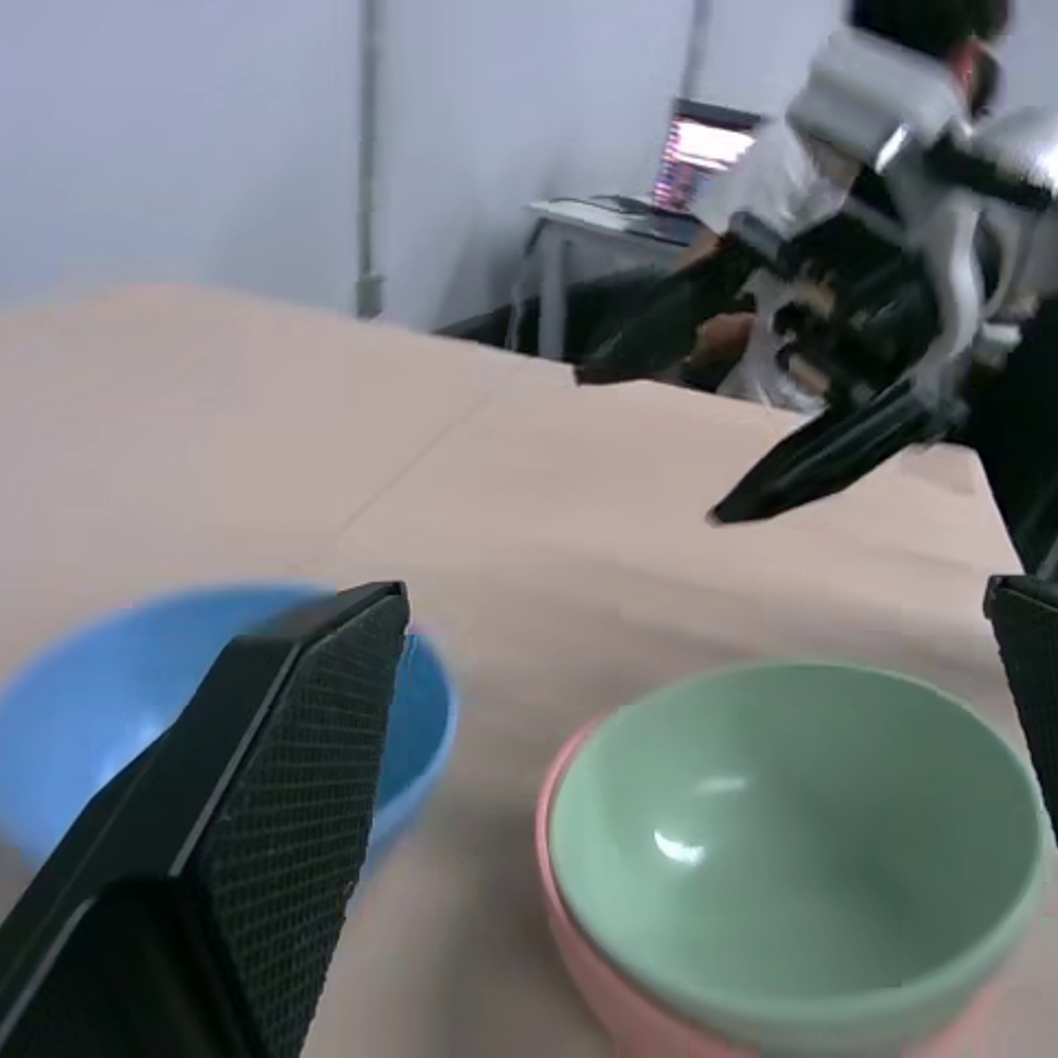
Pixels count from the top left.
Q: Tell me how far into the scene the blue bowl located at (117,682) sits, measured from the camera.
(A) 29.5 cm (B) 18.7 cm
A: (A) 29.5 cm
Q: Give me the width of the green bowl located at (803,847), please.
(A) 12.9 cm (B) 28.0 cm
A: (A) 12.9 cm
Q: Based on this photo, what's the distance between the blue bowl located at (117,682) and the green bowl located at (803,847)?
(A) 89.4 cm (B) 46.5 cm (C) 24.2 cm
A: (C) 24.2 cm
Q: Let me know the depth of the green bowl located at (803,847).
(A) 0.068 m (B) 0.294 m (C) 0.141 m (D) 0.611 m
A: (B) 0.294 m
